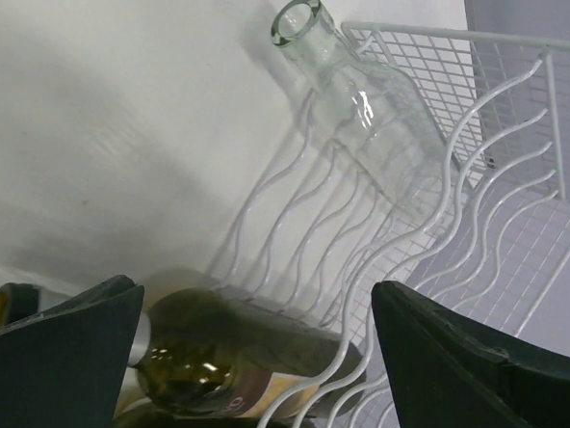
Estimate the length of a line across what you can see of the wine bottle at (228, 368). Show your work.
Actual span ≈ 7.1 cm
Edges: (214, 417), (248, 301)
Span in pixels = √((248 - 214)² + (417 - 301)²) = 121 px
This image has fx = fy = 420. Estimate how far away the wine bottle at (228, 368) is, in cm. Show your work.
Depth = focal length · actual span / span in pixels = 420 · 7.1 / 121 = 24.6 cm
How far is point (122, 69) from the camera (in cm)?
19.8
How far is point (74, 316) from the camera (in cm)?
9.7
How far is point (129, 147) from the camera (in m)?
0.217
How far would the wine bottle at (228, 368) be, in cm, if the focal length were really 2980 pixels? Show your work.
Depth = focal length · actual span / span in pixels = 2980 · 7.1 / 121 = 174.9 cm
